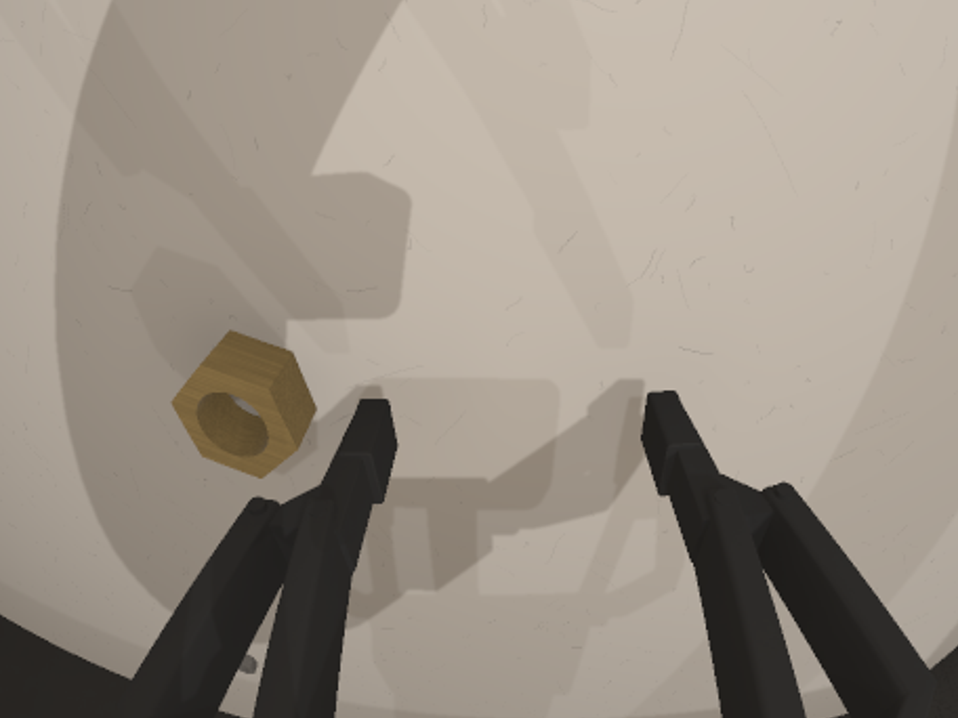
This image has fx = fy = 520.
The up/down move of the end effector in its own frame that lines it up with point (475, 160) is 7 cm up.
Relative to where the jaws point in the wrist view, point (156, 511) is 7 cm down.
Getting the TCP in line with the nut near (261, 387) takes 7 cm left and 1 cm up.
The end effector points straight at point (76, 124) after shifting 13 cm left and 10 cm up.
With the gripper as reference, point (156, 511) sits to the left.
